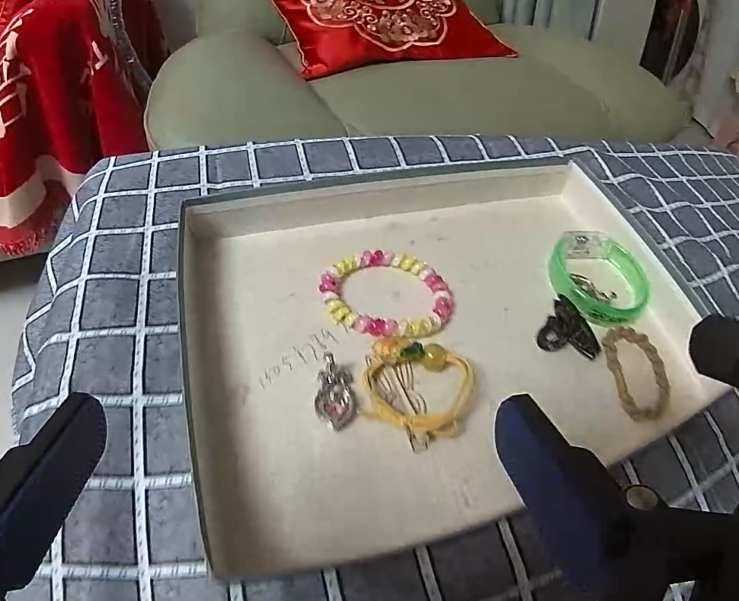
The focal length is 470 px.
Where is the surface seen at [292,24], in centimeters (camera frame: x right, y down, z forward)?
(-12.9, -51.2, 75.8)

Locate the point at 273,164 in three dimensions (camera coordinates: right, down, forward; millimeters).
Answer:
(-73, -104, 345)

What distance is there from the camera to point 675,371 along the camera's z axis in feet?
0.815

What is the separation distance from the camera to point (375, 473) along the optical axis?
0.198 metres

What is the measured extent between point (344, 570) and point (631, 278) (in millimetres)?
256

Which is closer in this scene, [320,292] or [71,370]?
[71,370]

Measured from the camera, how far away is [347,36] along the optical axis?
70.6cm

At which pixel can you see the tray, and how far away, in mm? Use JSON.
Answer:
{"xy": [212, 389], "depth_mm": 214}

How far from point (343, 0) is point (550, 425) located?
0.844m

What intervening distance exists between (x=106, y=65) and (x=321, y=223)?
0.539 m

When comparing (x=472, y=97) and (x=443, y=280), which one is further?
(x=472, y=97)

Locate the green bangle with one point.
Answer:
(598,275)

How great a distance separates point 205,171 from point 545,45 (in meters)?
0.843

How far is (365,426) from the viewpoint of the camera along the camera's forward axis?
0.212 meters

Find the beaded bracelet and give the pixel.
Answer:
(385,292)

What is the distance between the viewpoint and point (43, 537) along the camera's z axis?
0.067m

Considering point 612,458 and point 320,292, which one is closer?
point 612,458

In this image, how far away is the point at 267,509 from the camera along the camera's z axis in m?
0.182

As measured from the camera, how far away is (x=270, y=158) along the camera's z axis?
13.78 inches

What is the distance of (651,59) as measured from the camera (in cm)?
132.1

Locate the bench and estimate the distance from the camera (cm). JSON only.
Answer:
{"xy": [113, 275], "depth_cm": 25.1}
